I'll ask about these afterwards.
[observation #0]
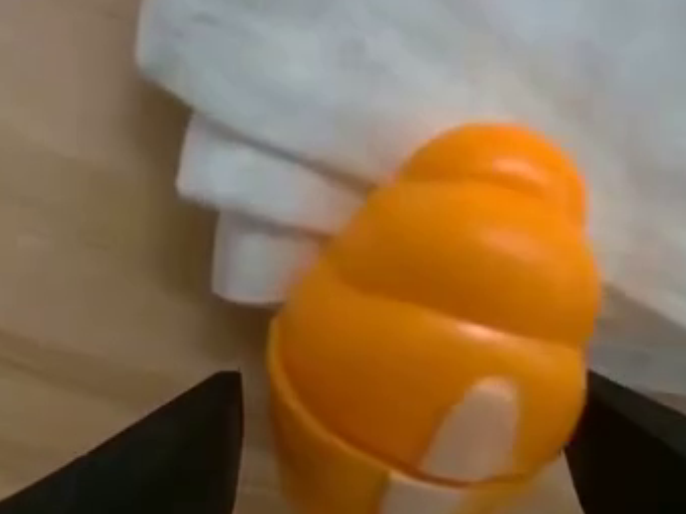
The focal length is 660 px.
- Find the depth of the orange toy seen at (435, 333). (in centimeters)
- 8 centimeters.
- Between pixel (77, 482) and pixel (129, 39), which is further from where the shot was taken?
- Pixel (129, 39).
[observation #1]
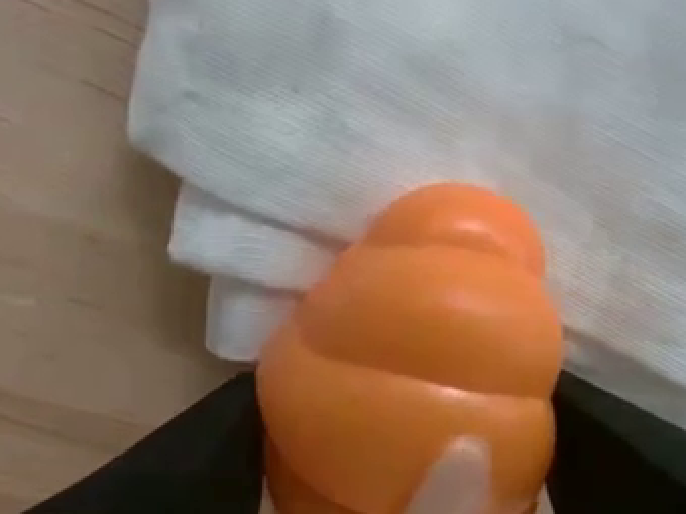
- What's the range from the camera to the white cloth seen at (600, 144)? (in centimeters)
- 10 centimeters.
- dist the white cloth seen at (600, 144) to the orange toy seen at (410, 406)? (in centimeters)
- 5 centimeters.
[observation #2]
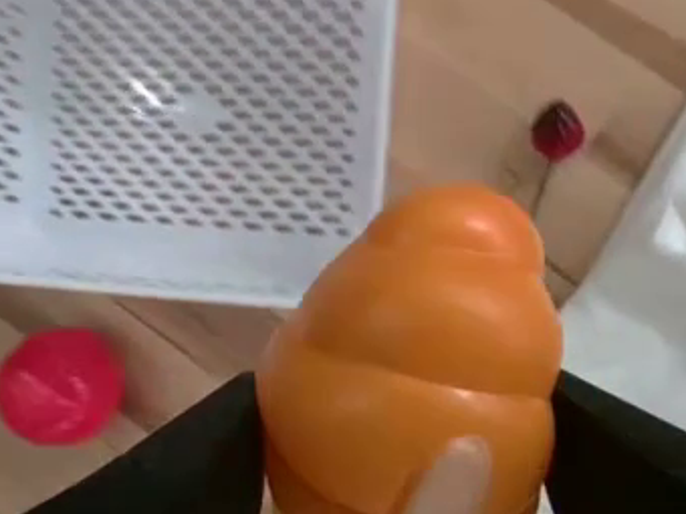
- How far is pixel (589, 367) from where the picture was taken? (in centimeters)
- 27 centimeters.
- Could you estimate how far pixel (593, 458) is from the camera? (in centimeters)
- 8 centimeters.
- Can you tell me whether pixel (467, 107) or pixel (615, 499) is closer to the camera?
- Pixel (615, 499).
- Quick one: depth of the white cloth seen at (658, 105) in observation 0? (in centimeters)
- 9 centimeters.
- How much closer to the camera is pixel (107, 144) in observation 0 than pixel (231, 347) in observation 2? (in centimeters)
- 20 centimeters.
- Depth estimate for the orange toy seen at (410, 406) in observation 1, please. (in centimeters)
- 8 centimeters.
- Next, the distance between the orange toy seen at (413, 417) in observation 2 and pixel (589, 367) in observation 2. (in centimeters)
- 21 centimeters.
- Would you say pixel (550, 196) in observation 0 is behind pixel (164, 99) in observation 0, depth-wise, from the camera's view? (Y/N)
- N.
